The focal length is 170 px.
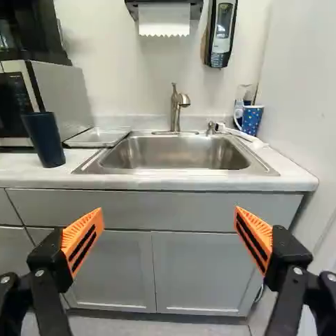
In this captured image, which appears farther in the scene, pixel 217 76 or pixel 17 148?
pixel 217 76

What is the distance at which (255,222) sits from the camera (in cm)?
14.6

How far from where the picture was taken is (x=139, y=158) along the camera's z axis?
36.60 inches

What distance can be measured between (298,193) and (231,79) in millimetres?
700

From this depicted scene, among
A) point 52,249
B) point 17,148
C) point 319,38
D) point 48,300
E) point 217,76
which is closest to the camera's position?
point 48,300

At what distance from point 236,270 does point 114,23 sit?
1.24 meters

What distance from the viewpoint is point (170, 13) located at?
2.131ft

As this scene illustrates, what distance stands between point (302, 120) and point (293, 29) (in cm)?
34.2

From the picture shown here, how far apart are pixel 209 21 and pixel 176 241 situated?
3.069ft

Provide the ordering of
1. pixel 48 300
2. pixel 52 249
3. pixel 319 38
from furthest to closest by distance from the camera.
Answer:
pixel 319 38, pixel 52 249, pixel 48 300

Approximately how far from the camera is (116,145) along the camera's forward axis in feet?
2.48

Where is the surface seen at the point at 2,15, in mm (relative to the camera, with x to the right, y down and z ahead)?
(-607, -562, 591)

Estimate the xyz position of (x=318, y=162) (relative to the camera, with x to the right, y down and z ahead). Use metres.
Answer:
(0.417, -0.014, 0.459)

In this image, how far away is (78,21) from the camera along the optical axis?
82.2cm

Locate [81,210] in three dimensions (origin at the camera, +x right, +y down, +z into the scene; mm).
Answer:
(-278, 137, 529)

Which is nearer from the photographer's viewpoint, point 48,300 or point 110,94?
point 48,300

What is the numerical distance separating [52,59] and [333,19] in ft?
3.08

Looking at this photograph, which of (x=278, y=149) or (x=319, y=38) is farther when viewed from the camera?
(x=278, y=149)

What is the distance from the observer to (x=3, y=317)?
79 mm

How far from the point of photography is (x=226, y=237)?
21.91 inches

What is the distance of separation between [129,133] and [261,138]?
679 millimetres

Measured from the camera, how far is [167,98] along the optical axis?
0.97 m

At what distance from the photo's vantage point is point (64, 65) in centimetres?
72.4
